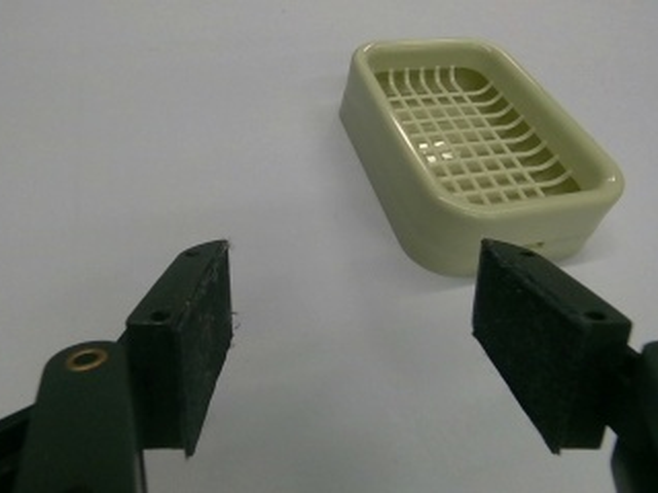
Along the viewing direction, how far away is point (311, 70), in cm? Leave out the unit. 26.1
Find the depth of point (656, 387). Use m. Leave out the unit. 0.063
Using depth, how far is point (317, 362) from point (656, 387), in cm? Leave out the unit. 10.0
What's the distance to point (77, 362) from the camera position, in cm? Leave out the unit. 6.5
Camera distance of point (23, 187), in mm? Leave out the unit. 180
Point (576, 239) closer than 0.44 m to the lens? yes
